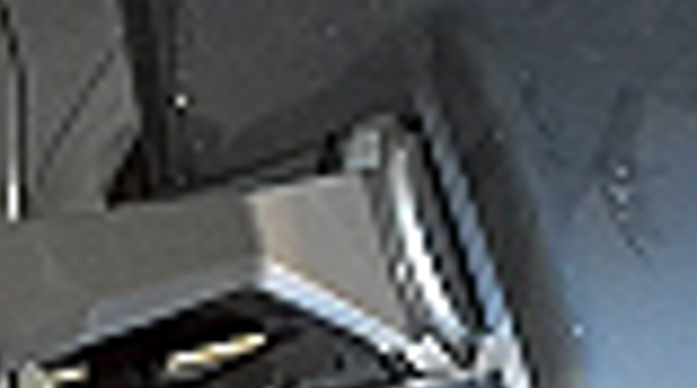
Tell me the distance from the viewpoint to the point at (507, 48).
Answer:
16.0 inches
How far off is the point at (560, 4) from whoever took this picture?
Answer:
15.7 inches
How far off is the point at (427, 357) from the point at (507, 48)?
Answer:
6.6 inches
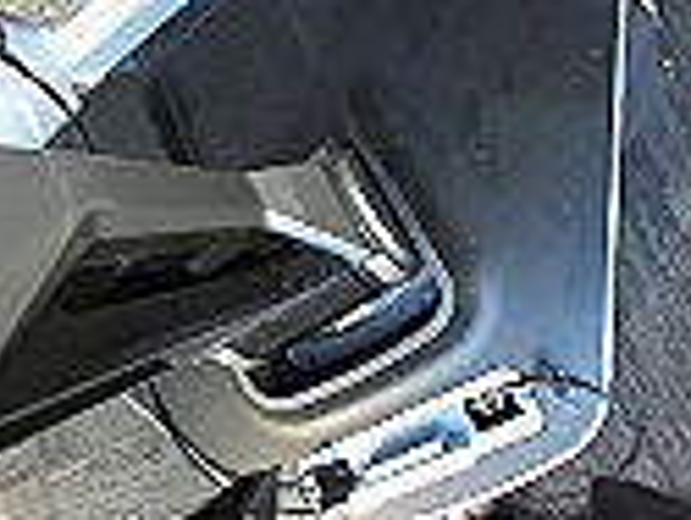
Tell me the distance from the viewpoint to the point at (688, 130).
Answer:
23.1 inches
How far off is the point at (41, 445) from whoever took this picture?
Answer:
38.9 inches
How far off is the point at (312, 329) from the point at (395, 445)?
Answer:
4.9 inches
